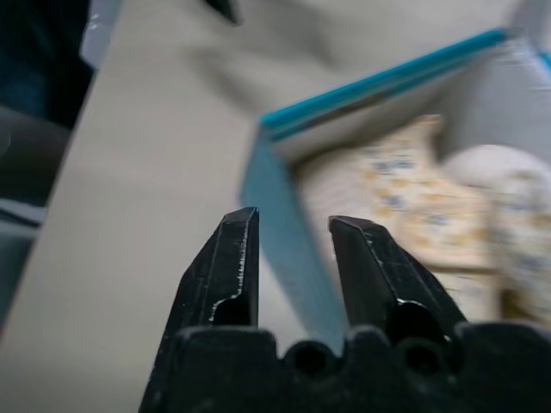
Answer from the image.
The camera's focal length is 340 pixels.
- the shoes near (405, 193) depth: 16 centimeters
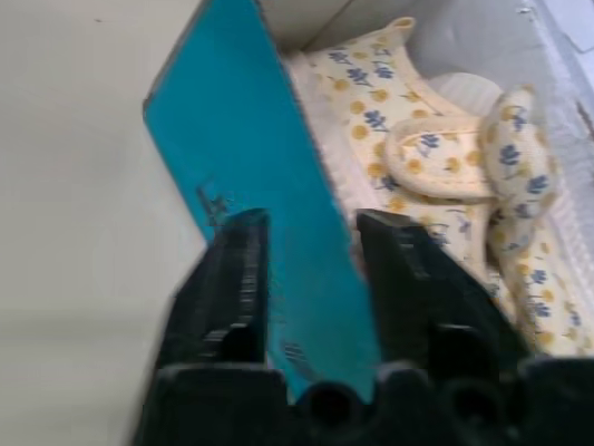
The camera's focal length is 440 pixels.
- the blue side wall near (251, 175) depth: 13 centimeters
